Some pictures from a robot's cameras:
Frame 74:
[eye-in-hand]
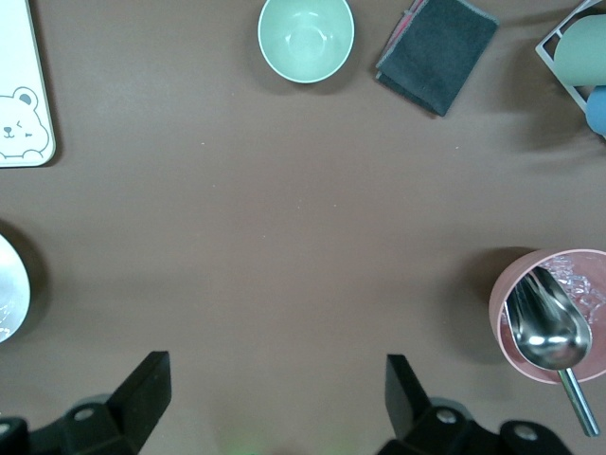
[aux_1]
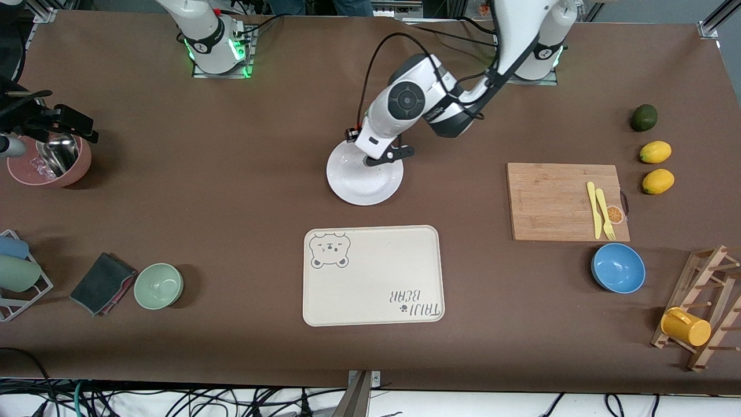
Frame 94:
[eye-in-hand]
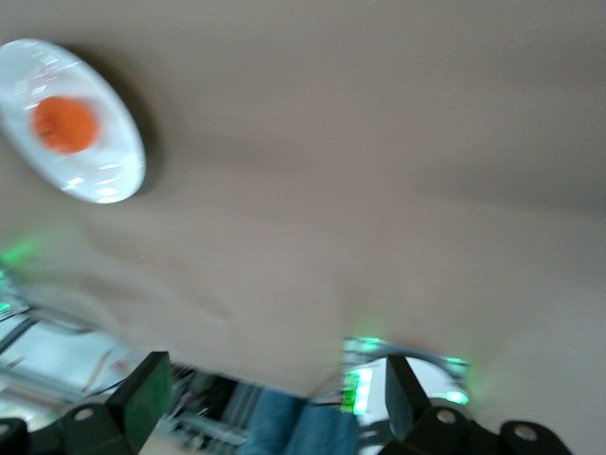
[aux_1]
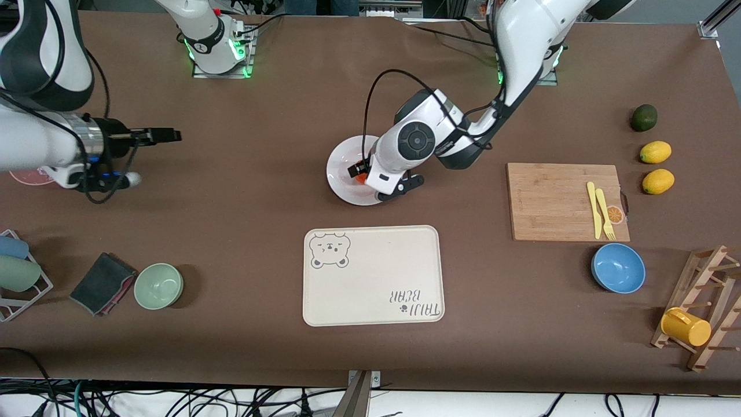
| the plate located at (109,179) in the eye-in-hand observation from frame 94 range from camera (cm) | 52.7 |
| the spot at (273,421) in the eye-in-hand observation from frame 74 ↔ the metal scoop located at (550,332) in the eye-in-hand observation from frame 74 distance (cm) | 45.0 |
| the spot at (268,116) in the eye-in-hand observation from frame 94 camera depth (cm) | 41.2 |
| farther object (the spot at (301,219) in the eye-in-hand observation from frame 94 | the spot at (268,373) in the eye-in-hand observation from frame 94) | spot at (268,373) in the eye-in-hand observation from frame 94 |
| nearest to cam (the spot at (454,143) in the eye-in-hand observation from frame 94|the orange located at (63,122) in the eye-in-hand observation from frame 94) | spot at (454,143) in the eye-in-hand observation from frame 94 |
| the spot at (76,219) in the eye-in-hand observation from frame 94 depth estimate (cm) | 64.6 |
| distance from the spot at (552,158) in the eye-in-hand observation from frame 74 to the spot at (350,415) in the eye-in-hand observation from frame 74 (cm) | 51.1 |
